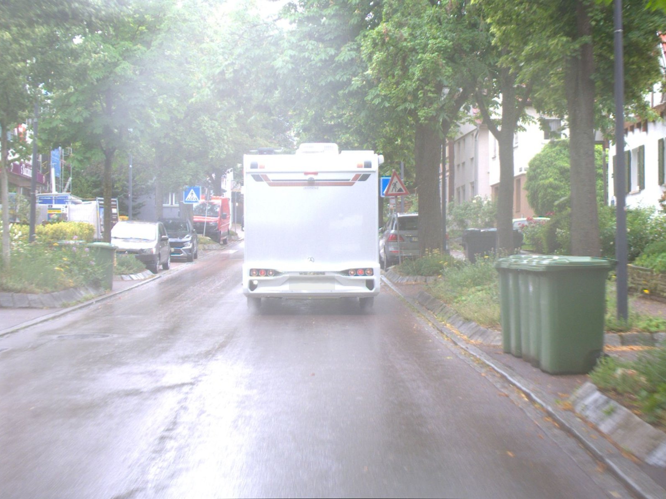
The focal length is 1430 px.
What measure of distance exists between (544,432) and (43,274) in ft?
55.6

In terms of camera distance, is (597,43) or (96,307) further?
(96,307)

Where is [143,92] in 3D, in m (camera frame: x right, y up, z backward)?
(-4.98, 4.09, -37.45)

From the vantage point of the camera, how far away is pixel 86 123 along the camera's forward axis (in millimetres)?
37950

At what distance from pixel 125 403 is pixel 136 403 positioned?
0.10 metres

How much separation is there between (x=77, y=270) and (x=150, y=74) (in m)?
12.8

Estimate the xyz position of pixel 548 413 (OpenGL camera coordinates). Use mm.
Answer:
(1643, -1242, -10878)

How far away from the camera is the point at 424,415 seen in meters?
11.0

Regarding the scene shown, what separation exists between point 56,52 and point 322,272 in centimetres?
803

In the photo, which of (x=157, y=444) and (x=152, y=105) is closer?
(x=157, y=444)

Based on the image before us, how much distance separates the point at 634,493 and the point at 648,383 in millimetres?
2174

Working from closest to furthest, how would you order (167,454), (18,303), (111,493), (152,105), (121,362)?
(111,493) → (167,454) → (121,362) → (18,303) → (152,105)

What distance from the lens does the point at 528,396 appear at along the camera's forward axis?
11.9 meters

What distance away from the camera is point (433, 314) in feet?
75.9

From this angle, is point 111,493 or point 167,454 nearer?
point 111,493

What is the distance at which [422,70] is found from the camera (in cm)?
2727

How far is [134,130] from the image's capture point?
3905 cm

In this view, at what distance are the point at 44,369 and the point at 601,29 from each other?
307 inches

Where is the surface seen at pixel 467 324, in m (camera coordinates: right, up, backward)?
(1.90, -1.05, -20.14)

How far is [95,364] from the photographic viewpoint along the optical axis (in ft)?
50.1

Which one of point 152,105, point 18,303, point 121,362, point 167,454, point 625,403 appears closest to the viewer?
point 167,454

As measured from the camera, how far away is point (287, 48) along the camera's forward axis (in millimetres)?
33565

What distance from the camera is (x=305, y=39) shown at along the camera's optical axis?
32.9 m
